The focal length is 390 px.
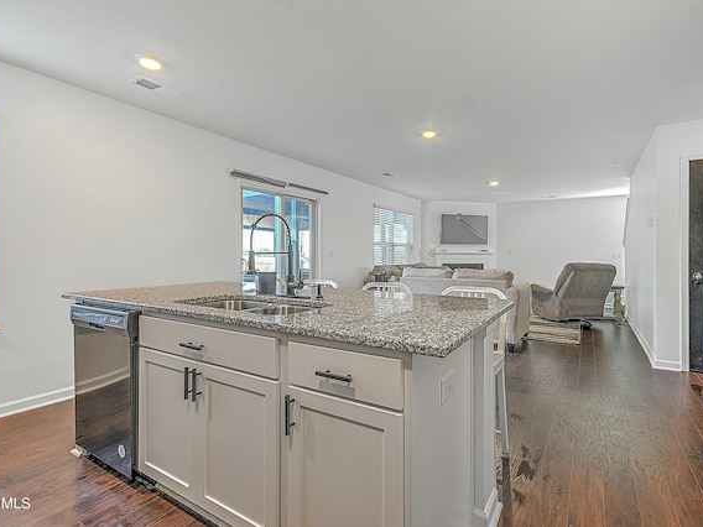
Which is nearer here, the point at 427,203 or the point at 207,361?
the point at 207,361

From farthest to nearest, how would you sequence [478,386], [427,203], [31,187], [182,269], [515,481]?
1. [427,203]
2. [182,269]
3. [31,187]
4. [515,481]
5. [478,386]

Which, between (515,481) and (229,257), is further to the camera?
(229,257)

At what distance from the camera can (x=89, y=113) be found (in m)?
3.13

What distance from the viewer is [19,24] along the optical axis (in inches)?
86.5

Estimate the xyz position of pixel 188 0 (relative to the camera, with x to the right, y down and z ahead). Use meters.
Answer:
(-0.80, -1.30, 1.95)

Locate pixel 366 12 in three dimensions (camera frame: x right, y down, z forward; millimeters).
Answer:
(82, -1293, 2004)

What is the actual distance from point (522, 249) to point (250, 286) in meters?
7.99

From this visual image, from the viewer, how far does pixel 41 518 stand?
1651 mm

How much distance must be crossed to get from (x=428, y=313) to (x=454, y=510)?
690 mm

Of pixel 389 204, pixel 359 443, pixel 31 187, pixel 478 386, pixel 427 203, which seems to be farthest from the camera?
pixel 427 203

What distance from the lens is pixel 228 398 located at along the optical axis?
1.49 m

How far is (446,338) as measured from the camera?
3.54 ft

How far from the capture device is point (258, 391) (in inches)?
55.0

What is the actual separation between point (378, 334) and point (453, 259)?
8.21 metres

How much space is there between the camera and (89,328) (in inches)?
78.9

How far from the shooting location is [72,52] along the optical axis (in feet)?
8.20

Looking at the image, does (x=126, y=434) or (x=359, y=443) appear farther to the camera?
(x=126, y=434)

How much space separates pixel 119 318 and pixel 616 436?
2820 mm

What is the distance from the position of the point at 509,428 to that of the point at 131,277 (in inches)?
126

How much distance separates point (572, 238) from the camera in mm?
8545

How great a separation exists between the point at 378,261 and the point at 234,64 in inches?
191

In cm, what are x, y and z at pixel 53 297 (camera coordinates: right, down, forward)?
(-222, 25, 297)
